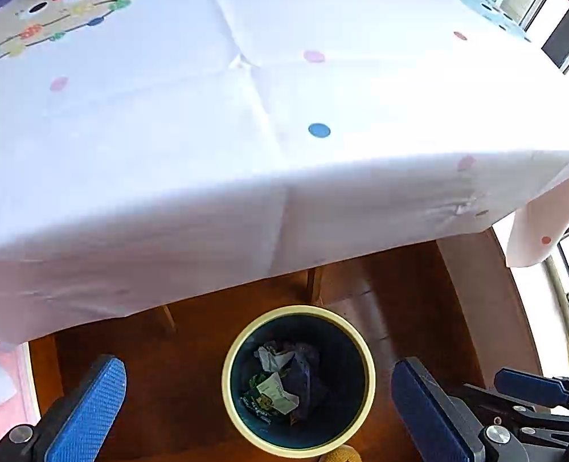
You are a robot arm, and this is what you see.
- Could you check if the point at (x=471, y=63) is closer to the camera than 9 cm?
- nope
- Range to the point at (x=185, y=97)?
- 17.1 cm
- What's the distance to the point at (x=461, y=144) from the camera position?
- 18.4 cm
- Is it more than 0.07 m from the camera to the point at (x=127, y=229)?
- yep
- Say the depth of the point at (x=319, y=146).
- 16.6 cm
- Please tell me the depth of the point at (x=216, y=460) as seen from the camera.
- 67.7 cm
